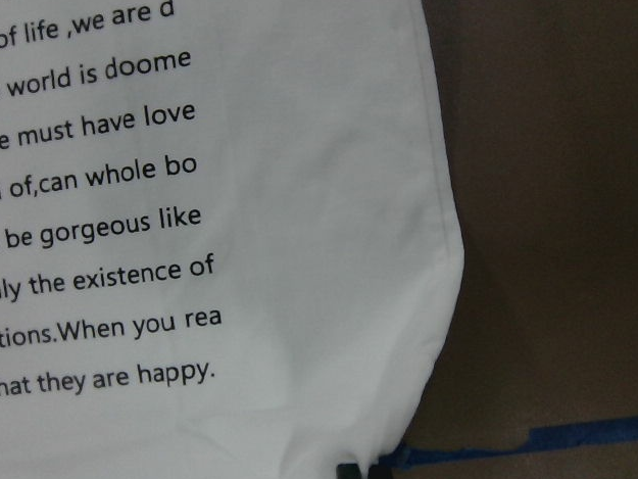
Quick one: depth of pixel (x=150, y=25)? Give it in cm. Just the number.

20.1

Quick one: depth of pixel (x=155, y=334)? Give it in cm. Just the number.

20.7

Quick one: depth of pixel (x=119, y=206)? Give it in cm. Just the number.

20.6

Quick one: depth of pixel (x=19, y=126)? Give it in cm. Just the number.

20.9

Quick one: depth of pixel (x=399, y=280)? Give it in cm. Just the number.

19.2

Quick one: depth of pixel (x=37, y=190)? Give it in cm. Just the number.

21.0

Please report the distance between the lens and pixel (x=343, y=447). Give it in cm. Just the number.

19.0

